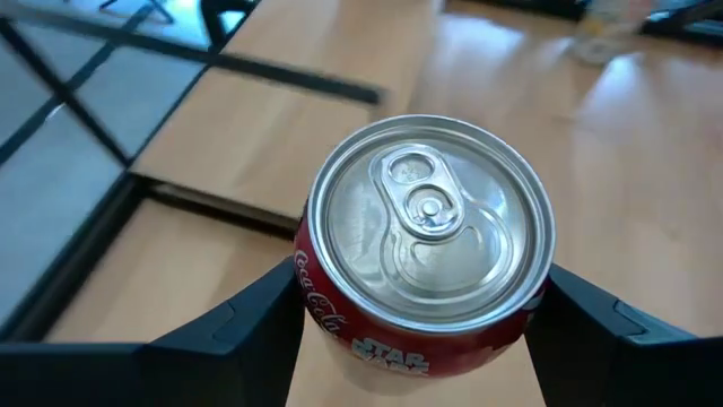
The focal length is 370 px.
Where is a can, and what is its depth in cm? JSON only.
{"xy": [425, 241], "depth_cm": 7.6}
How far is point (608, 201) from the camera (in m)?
0.34
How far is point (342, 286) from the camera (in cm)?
7.2
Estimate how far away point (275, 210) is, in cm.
27.5
